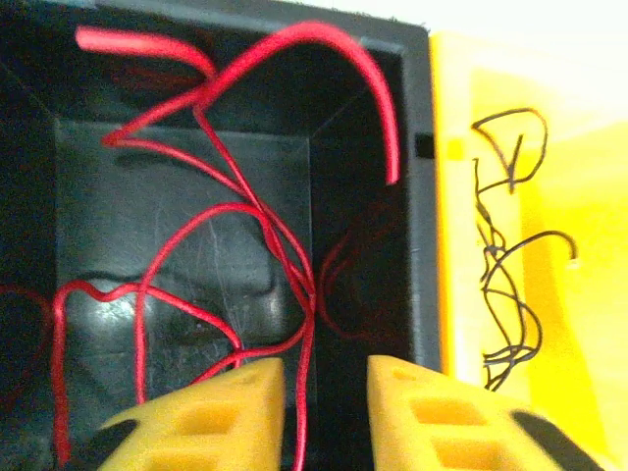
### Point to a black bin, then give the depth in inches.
420,245, 3.9 inches

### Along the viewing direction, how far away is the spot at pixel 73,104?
5.0 inches

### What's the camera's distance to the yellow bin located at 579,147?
6.9 inches

